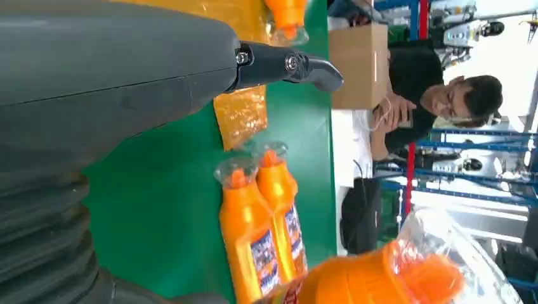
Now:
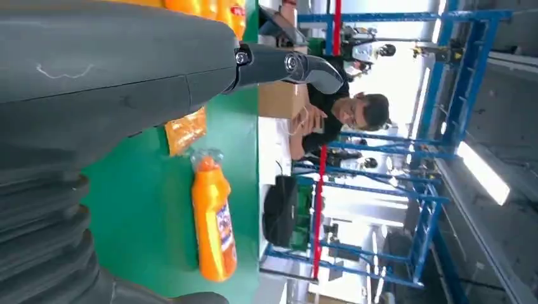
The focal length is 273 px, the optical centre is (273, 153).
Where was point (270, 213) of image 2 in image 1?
[348, 219]
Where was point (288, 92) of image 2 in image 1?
[366, 78]
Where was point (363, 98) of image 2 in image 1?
[464, 82]
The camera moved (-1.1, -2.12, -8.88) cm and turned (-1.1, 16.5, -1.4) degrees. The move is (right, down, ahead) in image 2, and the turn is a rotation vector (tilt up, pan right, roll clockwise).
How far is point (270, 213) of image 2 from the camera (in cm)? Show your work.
Same point in image 1: (348, 219)
Lens distortion: small
Corrected for the turn = (348, 219) rotated by (1.1, -16.5, 1.4) degrees = (266, 212)
Shift in x = 266 - 270 = -4 px, too small to triangulate
Estimated depth ≈ 107.3 cm
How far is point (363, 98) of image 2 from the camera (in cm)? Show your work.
Same point in image 1: (464, 82)
Lens distortion: small
Corrected for the turn = (464, 82) rotated by (1.1, -16.5, 1.4) degrees = (366, 90)
Shift in y = 90 - 98 = -8 px, too small to triangulate
Estimated depth ≈ 138.5 cm
